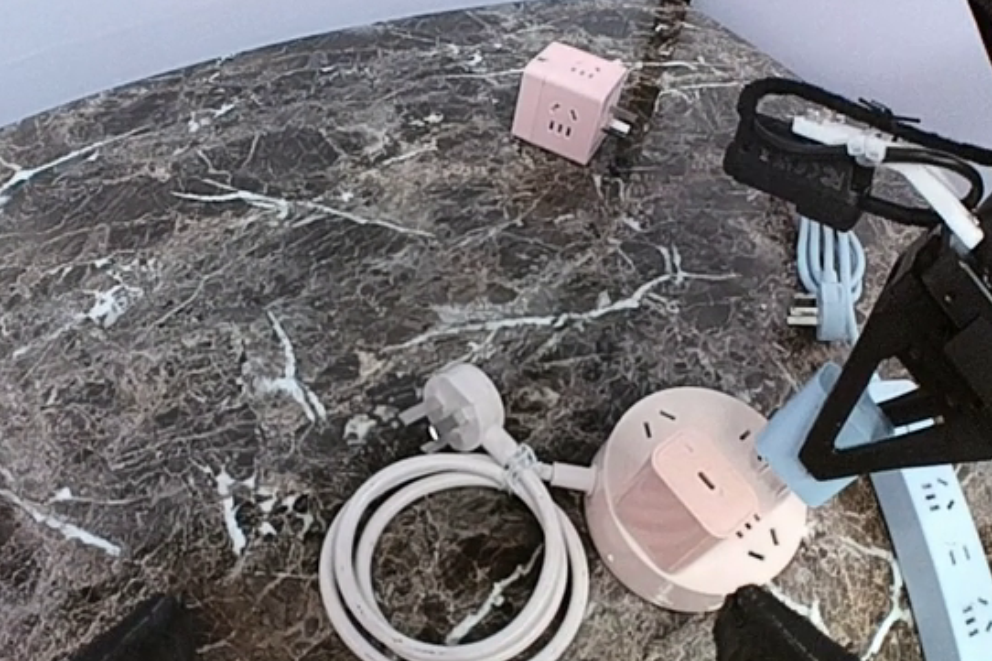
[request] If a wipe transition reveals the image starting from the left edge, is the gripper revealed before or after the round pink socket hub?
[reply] before
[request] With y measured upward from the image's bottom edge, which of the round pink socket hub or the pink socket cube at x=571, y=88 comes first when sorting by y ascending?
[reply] the round pink socket hub
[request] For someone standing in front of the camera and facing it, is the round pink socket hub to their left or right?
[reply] left
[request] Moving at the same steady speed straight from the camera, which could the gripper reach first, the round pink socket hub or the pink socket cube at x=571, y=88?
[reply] the round pink socket hub
